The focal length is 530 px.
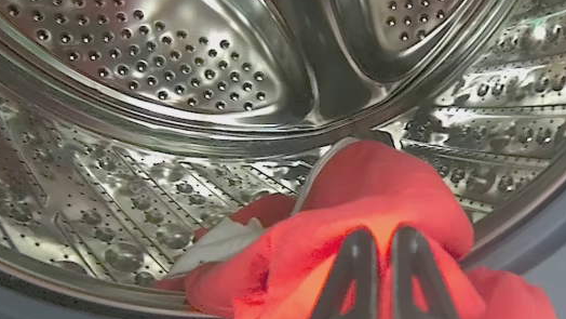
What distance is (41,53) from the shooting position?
0.503 metres

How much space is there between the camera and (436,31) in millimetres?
508

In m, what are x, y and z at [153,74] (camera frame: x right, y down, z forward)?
(-0.113, -0.075, 0.522)

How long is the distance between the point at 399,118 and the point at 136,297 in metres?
0.328

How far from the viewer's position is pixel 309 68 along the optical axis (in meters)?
0.523

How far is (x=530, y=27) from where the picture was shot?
0.431 meters

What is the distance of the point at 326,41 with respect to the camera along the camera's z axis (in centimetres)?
51.1

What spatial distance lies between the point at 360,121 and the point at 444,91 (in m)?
0.089

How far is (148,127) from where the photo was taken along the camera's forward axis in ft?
1.734

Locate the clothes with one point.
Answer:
[372,185]

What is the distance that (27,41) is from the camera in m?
0.501

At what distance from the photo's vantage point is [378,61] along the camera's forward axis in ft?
1.722

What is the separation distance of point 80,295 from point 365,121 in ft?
1.123

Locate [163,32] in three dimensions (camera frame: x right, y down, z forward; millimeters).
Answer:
(-100, -108, 504)
